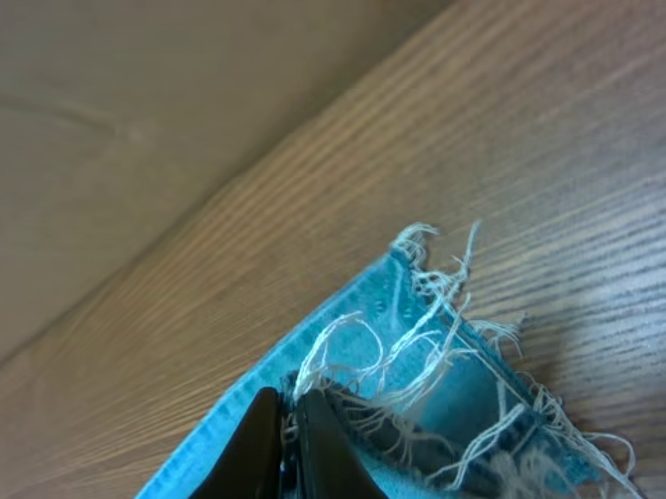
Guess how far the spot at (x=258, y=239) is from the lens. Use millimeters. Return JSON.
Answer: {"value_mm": 303}
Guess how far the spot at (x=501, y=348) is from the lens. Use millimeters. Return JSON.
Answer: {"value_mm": 202}
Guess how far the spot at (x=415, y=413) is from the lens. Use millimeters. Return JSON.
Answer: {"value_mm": 211}
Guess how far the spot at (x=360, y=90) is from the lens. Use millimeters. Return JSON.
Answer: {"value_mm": 268}
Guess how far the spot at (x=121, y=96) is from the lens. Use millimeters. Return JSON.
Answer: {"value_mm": 218}
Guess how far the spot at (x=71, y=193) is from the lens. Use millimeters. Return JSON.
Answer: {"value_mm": 276}
